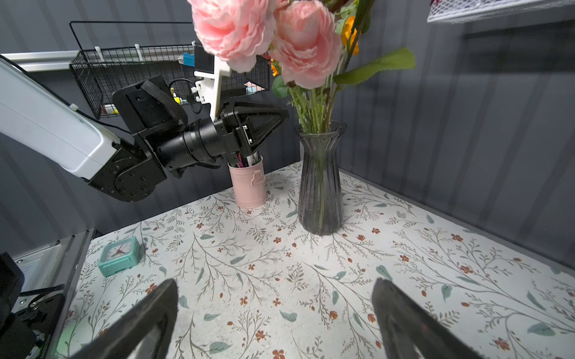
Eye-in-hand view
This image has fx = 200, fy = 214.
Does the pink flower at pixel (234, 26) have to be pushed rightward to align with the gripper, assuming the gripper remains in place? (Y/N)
Y
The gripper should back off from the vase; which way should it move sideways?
Left
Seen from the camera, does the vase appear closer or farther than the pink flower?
Farther
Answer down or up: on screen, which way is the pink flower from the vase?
Up
